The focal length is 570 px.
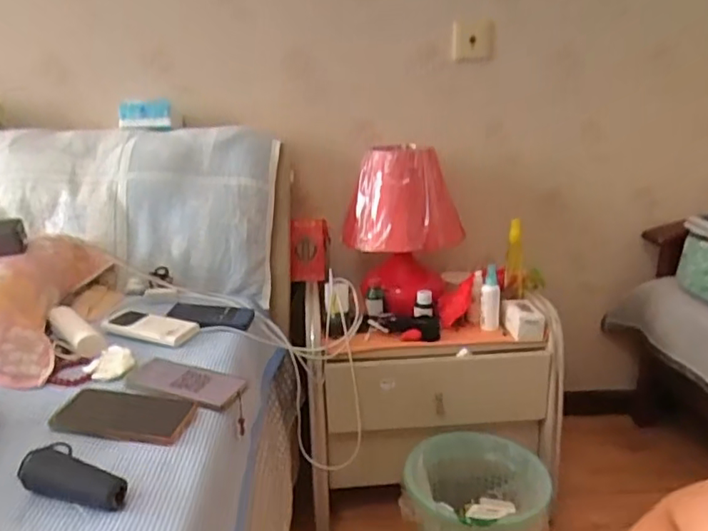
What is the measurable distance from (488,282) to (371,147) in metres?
0.38

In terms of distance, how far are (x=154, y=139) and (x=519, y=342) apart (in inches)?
33.77

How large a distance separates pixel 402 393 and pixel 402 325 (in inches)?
5.41

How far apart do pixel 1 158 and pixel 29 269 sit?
34.6cm

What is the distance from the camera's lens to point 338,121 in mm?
1077

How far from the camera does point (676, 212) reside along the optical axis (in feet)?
4.91

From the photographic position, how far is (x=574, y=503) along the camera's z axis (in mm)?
1240

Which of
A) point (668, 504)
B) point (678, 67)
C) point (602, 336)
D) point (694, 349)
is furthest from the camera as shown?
point (602, 336)

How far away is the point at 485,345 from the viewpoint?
3.724ft

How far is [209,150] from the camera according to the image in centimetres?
123.3

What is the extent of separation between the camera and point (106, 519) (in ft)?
1.83

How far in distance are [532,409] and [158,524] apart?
0.81m

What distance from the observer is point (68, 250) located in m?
1.03

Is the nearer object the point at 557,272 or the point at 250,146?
the point at 250,146

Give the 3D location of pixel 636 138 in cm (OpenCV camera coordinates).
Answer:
(71.8, -32.2, 145.6)

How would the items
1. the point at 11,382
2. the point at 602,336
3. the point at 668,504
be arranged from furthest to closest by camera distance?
1. the point at 602,336
2. the point at 11,382
3. the point at 668,504

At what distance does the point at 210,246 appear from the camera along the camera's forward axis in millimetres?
1160

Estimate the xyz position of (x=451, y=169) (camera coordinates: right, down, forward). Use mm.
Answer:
(217, -214, 1281)

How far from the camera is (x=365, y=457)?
1.16 metres

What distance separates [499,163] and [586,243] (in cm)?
33.5

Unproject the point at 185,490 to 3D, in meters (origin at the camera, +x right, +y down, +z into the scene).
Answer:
(-0.184, 0.245, 0.625)

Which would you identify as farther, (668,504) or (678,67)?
(678,67)

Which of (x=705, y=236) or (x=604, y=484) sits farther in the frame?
(x=604, y=484)
